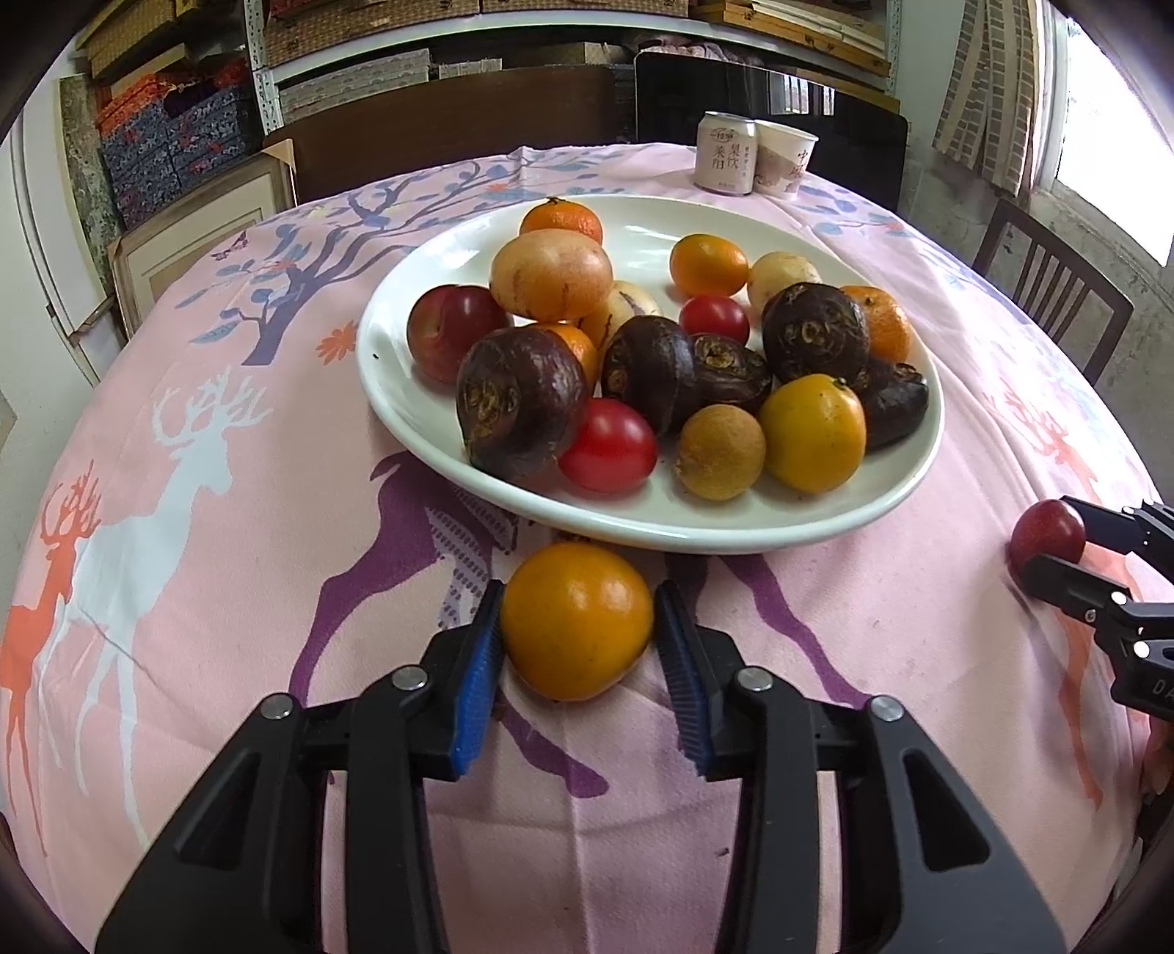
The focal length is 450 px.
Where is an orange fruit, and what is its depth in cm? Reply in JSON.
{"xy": [577, 621], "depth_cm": 9.3}
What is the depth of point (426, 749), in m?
0.062
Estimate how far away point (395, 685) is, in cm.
7.3
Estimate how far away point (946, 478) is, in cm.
15.4
